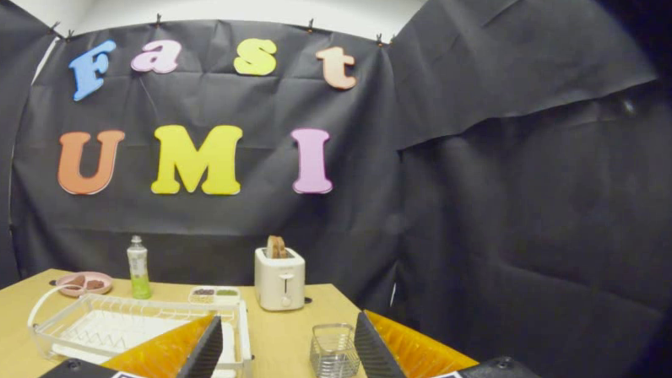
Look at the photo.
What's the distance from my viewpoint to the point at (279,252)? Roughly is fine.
75 cm
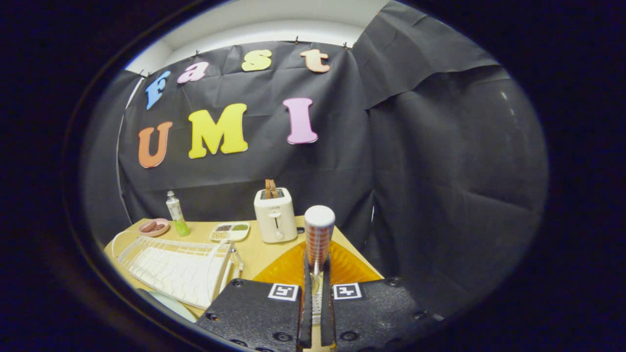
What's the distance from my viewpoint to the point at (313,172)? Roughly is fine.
85 cm
